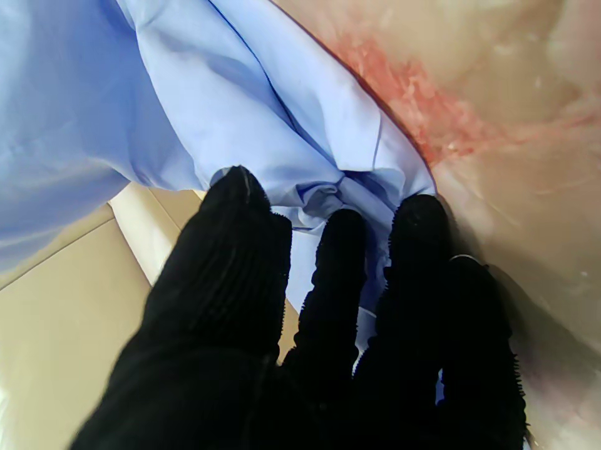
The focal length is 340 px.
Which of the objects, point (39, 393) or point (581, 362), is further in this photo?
point (39, 393)

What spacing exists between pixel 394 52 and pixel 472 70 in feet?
0.09

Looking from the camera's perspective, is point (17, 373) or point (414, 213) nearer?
point (414, 213)

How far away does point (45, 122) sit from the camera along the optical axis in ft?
0.62

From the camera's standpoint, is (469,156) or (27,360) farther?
(27,360)

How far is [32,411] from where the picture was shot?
0.37 m

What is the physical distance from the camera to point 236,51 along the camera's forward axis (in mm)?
139

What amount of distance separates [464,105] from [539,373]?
9.0 centimetres

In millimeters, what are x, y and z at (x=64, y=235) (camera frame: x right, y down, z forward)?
(-391, 18, 542)

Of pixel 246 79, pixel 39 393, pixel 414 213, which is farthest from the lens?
pixel 39 393

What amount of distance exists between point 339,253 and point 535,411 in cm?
9.0

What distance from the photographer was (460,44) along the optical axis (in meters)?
0.09

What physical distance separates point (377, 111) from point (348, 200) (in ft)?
0.12

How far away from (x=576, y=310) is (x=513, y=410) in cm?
3.1

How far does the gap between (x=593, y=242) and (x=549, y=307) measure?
27mm

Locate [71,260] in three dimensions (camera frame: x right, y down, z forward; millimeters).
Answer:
(-355, 56, 509)

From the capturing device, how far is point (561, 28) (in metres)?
0.07

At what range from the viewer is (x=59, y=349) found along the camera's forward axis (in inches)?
16.43

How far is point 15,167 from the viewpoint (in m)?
0.19

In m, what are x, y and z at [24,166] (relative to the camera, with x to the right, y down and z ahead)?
(-0.164, -0.035, 0.194)

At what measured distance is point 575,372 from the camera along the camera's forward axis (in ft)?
0.33

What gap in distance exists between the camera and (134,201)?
56.8cm

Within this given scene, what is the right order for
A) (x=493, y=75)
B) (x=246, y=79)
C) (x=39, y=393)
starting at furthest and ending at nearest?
(x=39, y=393)
(x=246, y=79)
(x=493, y=75)
